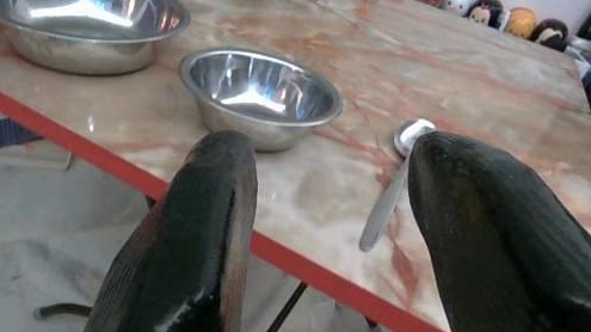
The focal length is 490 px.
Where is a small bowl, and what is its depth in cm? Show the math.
Position in the image: (257, 93)
Edges: (181, 66), (320, 125)
Apparent size = sqrt((320 - 181)^2 + (125 - 66)^2) = 151 px
Actual size: about 10.7 cm
Distance from the camera = focal length * actual size / apparent size = 490 * 10.7 / 151 = 34.7 cm
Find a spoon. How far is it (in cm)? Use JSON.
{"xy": [389, 197], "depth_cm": 33.1}
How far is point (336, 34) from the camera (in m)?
0.632
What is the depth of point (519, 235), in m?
0.062
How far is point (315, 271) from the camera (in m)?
0.263
